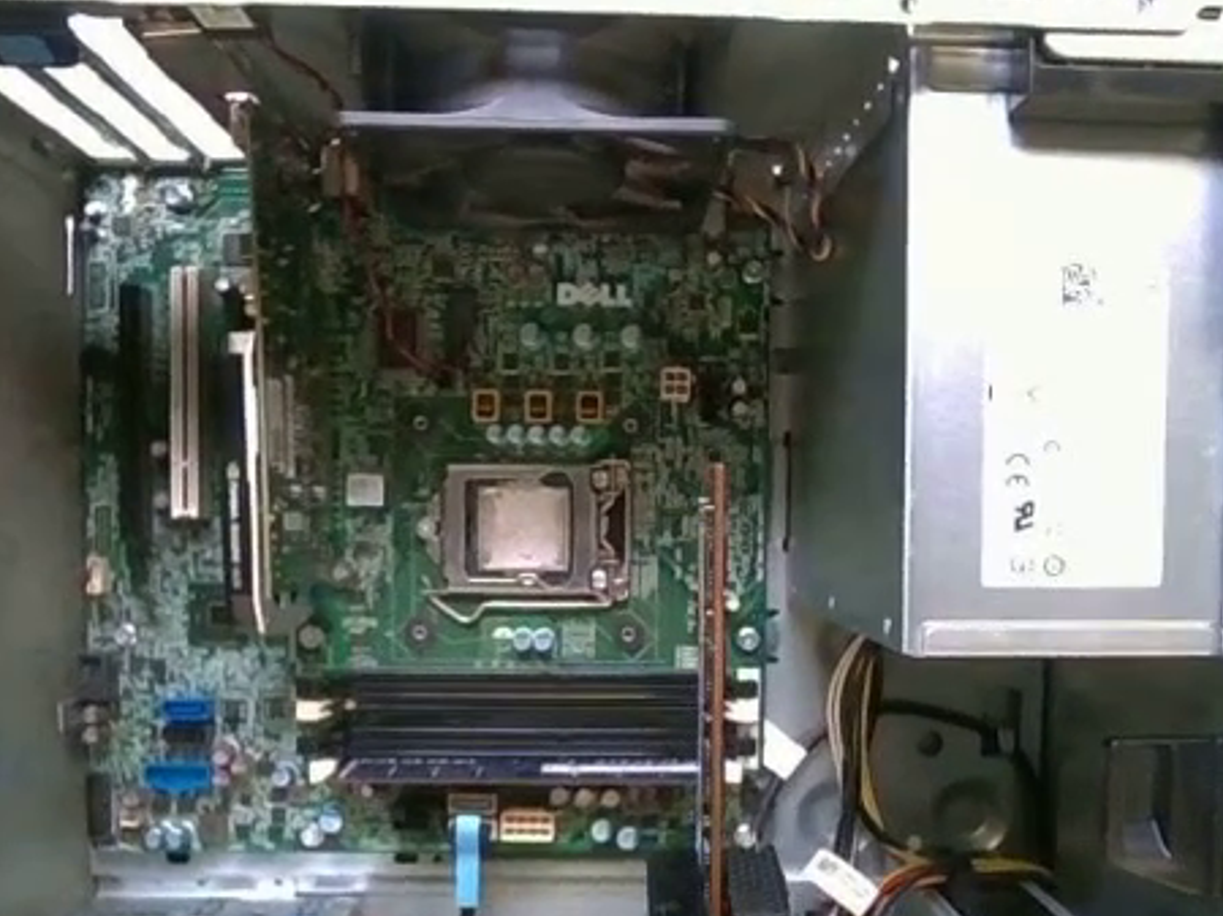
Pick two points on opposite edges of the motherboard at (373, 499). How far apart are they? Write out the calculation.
Real size: about 24.2 cm
Edge pixels: (87, 497), (763, 502)
Size in the image = sqrt((763 - 87)^2 + (502 - 497)^2) = 676 px
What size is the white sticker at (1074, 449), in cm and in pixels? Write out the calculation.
Real size: about 7.5 cm
Edge pixels: (1072, 589), (1077, 263)
Size in the image = sqrt((1077 - 1072)^2 + (589 - 263)^2) = 326 px
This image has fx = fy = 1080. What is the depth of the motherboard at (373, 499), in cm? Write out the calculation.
Depth = focal length * real size / size in the image = 1080 * 24.2 / 676 = 38.7 cm
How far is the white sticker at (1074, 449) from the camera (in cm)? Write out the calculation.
Depth = focal length * real size / size in the image = 1080 * 7.5 / 326 = 24.8 cm
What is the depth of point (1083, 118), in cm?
24.0
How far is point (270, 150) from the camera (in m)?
0.322
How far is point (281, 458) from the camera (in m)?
0.324
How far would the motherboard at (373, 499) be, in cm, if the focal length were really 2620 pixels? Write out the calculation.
Depth = focal length * real size / size in the image = 2620 * 24.2 / 676 = 93.8 cm
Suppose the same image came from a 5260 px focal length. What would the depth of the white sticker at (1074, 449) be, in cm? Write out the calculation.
Depth = focal length * real size / size in the image = 5260 * 7.5 / 326 = 121.0 cm
